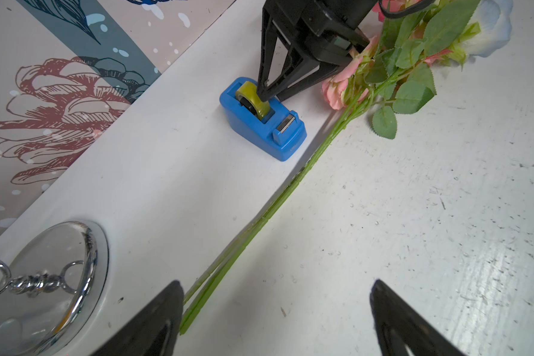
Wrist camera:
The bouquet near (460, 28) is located 0.318m from the end effector's fingertips.
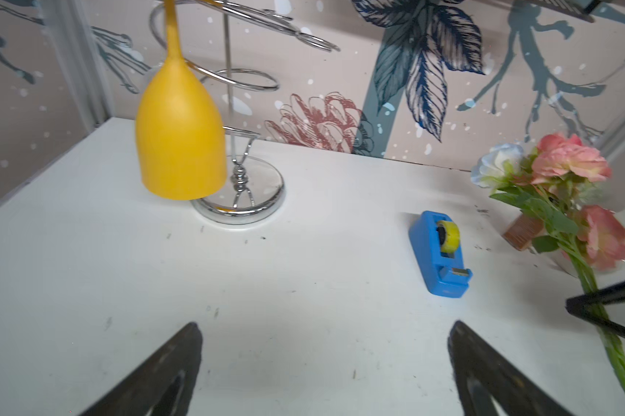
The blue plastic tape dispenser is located 0.324m from the end effector's fingertips.
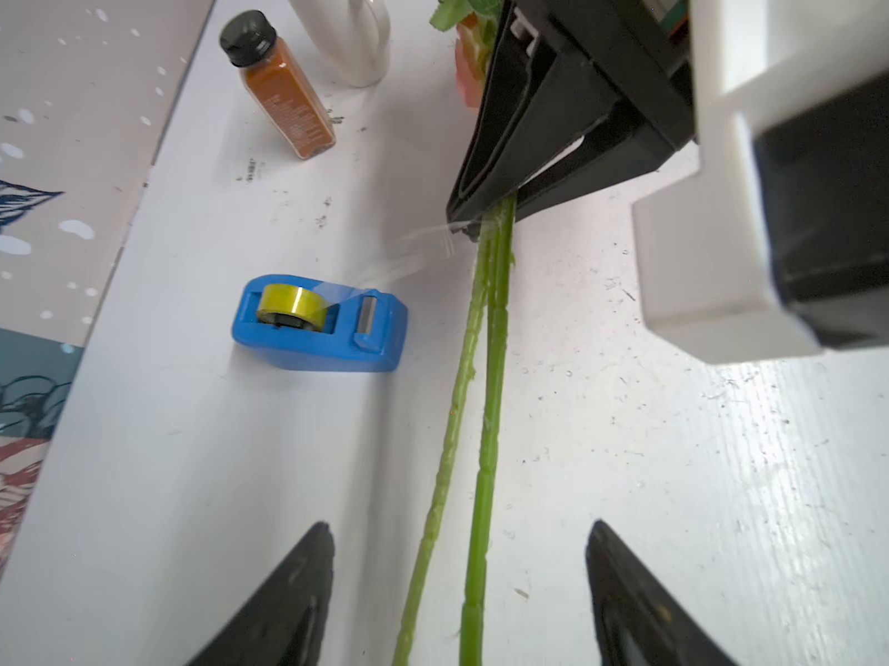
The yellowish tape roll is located 0.202m from the end effector's fingertips.
